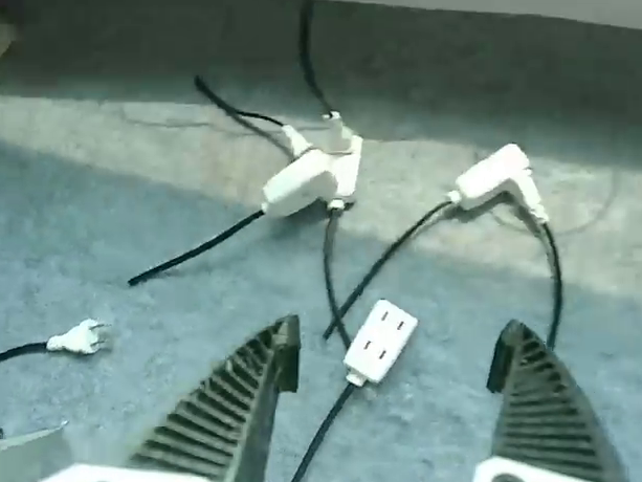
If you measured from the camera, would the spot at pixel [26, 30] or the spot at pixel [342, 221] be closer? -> spot at pixel [342, 221]
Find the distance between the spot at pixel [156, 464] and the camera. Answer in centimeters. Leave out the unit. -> 8.1
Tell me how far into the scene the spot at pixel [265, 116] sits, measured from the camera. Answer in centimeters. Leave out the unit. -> 39.7
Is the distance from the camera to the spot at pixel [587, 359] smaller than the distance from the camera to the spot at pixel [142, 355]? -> yep
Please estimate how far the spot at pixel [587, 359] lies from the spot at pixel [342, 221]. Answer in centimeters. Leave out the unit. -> 18.5
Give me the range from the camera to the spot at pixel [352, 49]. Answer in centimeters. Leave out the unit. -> 39.9
